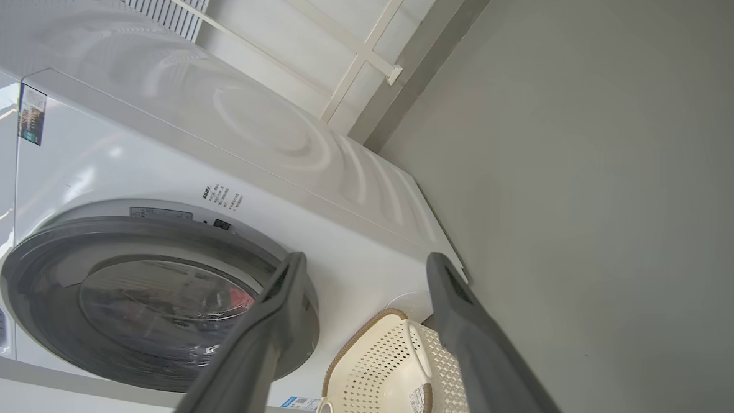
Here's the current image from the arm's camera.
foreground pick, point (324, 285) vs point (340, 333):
Point (324, 285)
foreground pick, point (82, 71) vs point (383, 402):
Point (82, 71)
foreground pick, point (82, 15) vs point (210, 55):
Point (82, 15)
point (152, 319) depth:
544 mm
